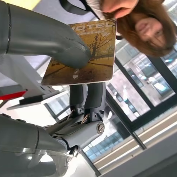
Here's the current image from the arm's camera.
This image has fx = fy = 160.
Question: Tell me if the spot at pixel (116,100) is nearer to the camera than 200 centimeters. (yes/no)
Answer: No

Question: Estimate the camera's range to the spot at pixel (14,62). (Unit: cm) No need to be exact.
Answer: That's 133 centimeters.

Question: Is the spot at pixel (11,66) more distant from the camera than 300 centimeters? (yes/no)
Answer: No

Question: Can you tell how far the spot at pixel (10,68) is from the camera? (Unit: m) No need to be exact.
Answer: 1.34 meters, roughly.

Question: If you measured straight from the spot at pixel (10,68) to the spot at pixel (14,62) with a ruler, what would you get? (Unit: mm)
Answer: About 56 millimeters apart.

